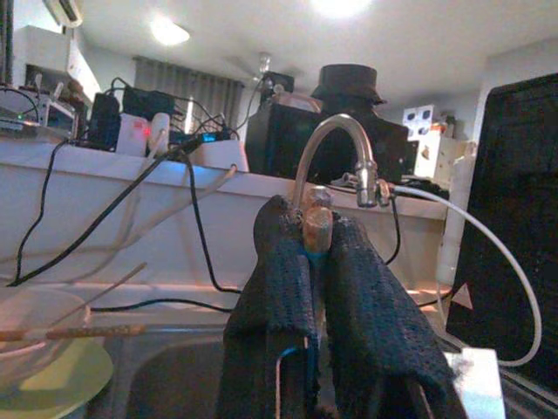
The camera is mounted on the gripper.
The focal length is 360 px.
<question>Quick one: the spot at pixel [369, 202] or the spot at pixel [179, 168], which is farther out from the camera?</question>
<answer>The spot at pixel [179, 168] is further.</answer>
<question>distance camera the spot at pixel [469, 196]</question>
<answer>The depth is 603 mm.</answer>
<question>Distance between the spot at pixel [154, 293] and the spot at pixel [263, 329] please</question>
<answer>They're about 519 mm apart.</answer>
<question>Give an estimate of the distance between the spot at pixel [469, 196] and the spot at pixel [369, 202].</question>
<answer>My estimate is 304 mm.</answer>
